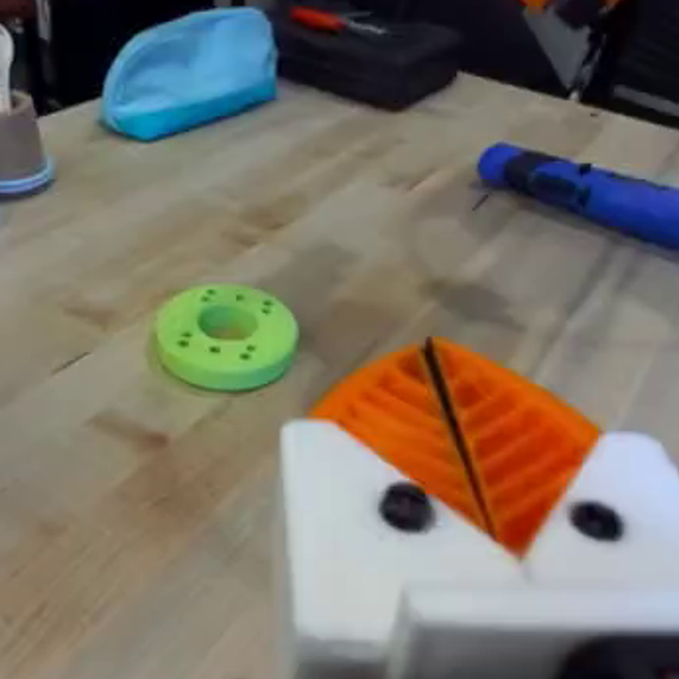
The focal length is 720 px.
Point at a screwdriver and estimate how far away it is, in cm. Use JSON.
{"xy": [648, 209], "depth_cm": 57.8}
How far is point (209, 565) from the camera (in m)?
0.330
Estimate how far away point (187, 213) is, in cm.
59.2
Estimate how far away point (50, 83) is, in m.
2.800
